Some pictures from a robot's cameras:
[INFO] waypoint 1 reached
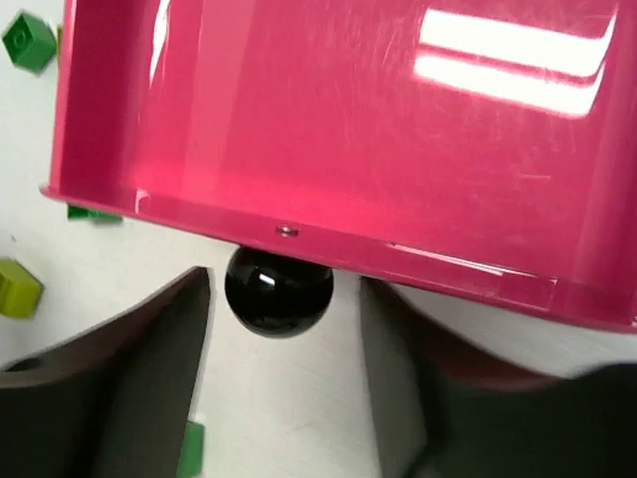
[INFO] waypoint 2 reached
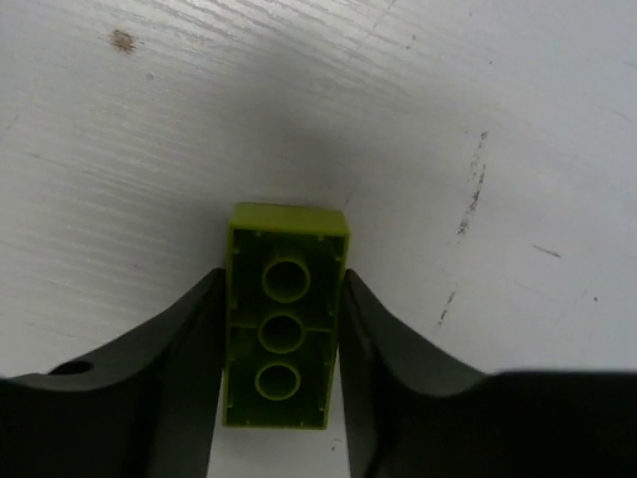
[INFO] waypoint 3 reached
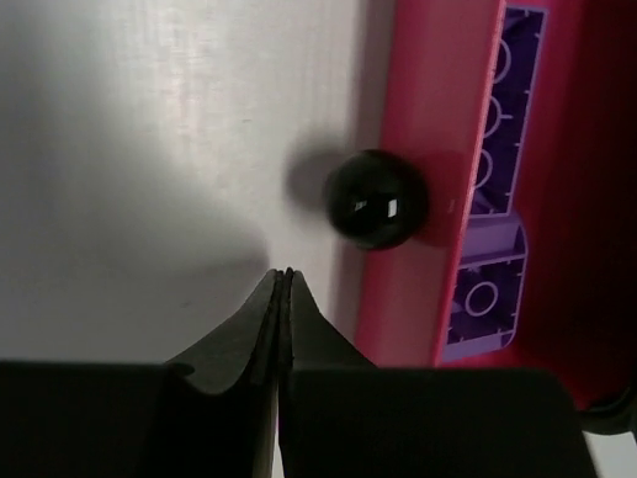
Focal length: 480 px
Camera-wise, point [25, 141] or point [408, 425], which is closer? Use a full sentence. Out of point [25, 141] and point [408, 425], closest to the camera is point [408, 425].
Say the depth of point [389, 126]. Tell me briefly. The photo places point [389, 126] at a depth of 15.3 cm.
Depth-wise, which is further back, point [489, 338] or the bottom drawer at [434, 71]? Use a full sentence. Comparing how far point [489, 338] and the bottom drawer at [434, 71] are from the camera, the farther is point [489, 338].
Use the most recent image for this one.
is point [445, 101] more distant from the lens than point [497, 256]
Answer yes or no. no
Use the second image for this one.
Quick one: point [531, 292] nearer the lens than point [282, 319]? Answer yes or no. no
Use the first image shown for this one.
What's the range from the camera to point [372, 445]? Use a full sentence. From where the picture was taken, point [372, 445] is about 27.0 cm away.
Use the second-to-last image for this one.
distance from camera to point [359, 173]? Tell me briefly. In camera coordinates, point [359, 173] has a depth of 14.4 cm.
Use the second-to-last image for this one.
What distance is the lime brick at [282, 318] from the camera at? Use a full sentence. Relative to the camera, the lime brick at [282, 318] sits at a depth of 13.9 cm.
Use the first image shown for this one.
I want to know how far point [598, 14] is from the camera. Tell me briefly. Point [598, 14] has a depth from the camera of 11.9 cm.
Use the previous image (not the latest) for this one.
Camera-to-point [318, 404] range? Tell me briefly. Point [318, 404] sits 14.6 cm from the camera.
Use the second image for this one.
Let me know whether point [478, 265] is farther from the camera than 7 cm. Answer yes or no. yes
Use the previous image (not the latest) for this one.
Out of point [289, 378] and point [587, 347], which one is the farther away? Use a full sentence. Between point [587, 347] and point [289, 378], the one that lies farther from the camera is point [587, 347].
